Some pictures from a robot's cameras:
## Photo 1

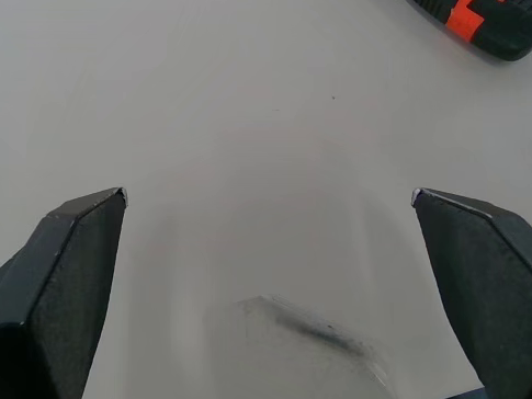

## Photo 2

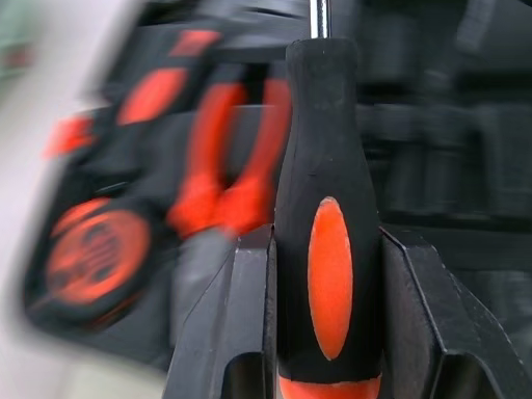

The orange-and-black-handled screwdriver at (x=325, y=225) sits 8cm from the camera.
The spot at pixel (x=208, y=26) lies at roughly 27cm from the camera.
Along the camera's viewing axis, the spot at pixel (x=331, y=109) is 9cm out.
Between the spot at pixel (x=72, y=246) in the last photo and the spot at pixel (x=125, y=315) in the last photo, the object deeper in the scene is the spot at pixel (x=72, y=246) in the last photo.
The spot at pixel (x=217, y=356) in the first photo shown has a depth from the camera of 14cm.
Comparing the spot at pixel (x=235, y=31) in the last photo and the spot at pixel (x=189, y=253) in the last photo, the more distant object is the spot at pixel (x=235, y=31) in the last photo.
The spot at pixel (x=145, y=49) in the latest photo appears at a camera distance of 27cm.
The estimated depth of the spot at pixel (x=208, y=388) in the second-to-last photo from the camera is 14cm.
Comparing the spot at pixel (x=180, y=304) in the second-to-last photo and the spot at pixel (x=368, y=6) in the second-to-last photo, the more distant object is the spot at pixel (x=368, y=6) in the second-to-last photo.
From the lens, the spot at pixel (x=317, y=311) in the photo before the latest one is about 14cm away.
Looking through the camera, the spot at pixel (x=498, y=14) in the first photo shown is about 17cm away.
